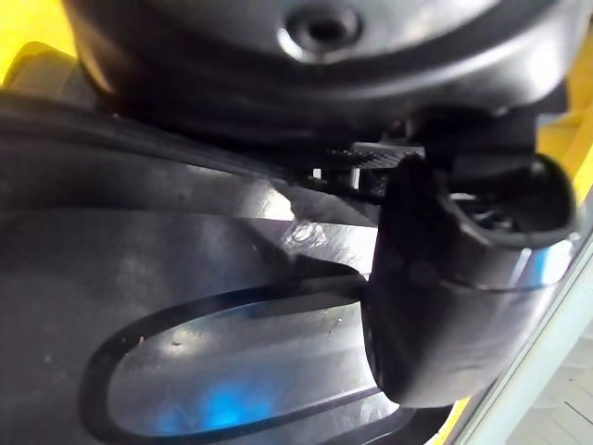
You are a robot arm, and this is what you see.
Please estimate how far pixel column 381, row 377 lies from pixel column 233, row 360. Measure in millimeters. 48
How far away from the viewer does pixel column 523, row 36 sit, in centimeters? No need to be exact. 4
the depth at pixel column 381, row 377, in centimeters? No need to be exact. 8
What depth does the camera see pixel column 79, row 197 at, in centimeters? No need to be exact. 6
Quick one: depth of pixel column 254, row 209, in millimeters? 77
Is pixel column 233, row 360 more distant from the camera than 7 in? no
